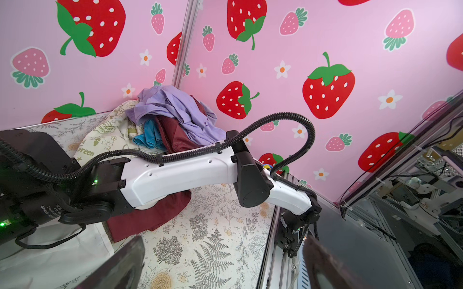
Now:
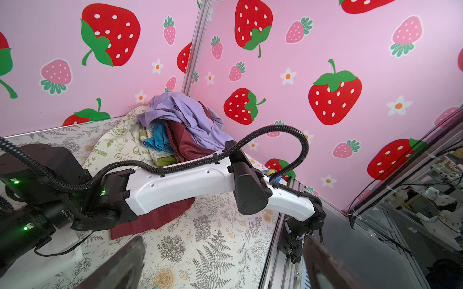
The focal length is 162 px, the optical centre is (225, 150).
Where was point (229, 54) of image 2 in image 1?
[221, 46]
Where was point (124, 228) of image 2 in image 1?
[116, 231]
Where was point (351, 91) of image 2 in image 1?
[345, 85]
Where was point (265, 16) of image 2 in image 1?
[258, 5]
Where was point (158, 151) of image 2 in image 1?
[150, 149]
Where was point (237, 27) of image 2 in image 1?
[230, 16]
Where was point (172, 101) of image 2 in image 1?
[163, 95]
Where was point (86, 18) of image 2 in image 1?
[63, 2]
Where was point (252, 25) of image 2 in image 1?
[246, 15]
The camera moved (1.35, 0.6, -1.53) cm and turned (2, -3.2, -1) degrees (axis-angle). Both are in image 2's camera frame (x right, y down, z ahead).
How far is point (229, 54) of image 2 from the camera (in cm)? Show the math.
In image 1: (221, 46)
Lens distortion: small, but non-square pixels can throw off triangulation
Depth by eye ≈ 73.8 cm
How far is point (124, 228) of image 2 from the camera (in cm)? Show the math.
In image 1: (116, 231)
Lens distortion: small, but non-square pixels can throw off triangulation
Depth by eye ≈ 35.9 cm
